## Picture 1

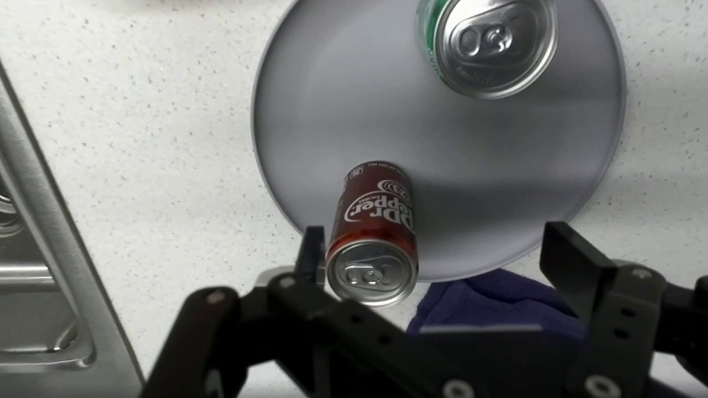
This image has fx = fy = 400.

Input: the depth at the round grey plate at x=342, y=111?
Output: approximately 300 mm
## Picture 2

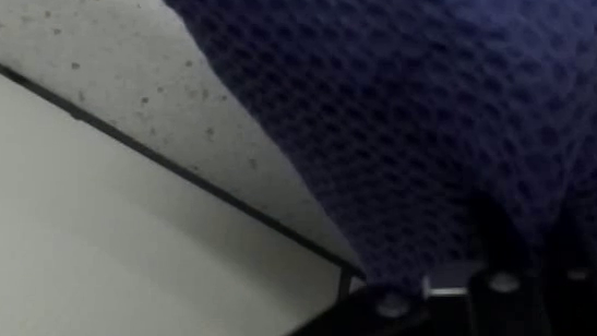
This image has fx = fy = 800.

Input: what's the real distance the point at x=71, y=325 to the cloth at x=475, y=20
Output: approximately 152 mm
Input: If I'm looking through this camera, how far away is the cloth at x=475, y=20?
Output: approximately 132 mm
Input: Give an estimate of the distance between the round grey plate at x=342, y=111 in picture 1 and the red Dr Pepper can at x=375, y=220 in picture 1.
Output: approximately 99 mm
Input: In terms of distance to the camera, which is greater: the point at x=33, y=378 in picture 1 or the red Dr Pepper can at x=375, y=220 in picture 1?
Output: the point at x=33, y=378 in picture 1
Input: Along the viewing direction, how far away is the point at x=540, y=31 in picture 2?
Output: approximately 133 mm
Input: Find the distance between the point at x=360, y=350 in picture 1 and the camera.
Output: approximately 81 mm
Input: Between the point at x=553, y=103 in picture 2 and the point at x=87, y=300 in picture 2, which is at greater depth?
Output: the point at x=87, y=300 in picture 2
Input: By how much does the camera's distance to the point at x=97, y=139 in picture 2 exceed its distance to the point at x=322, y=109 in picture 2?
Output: approximately 150 mm
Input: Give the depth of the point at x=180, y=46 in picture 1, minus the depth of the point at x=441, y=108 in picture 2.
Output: 143 mm
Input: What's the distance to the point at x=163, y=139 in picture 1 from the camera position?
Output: approximately 319 mm
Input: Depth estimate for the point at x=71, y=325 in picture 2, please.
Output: approximately 230 mm
